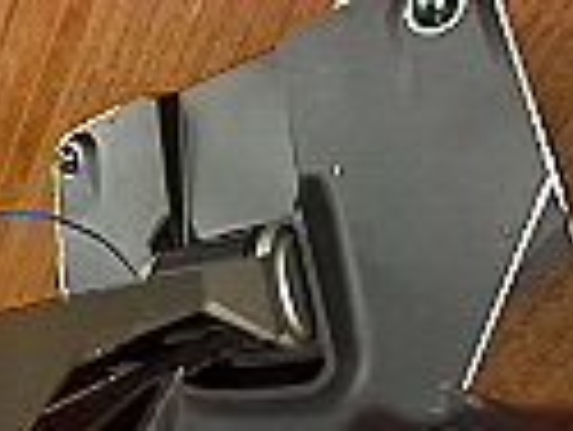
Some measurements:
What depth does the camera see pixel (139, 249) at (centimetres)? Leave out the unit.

57.1

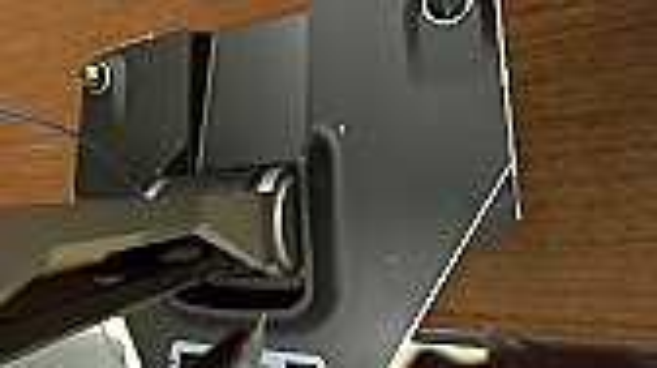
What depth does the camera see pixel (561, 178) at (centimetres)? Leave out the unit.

49.2

